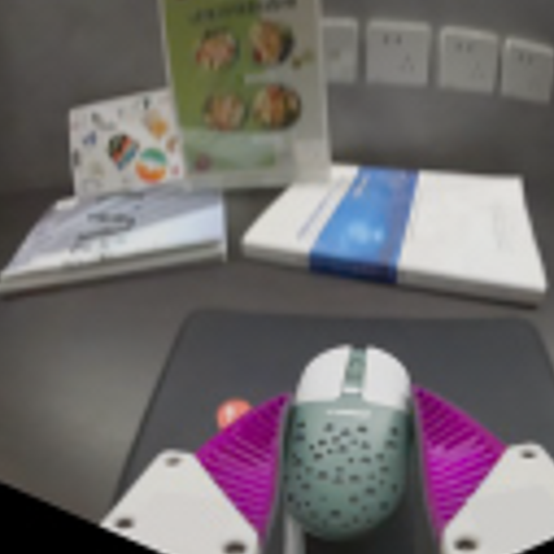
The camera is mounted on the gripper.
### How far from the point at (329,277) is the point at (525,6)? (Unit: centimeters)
48.6 centimeters

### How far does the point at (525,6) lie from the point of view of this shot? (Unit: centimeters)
35.3 centimeters

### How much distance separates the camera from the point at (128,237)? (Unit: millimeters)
429 millimeters

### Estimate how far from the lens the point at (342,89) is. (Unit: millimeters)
486 millimeters

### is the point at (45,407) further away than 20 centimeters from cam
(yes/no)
yes

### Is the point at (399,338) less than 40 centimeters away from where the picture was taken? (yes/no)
yes

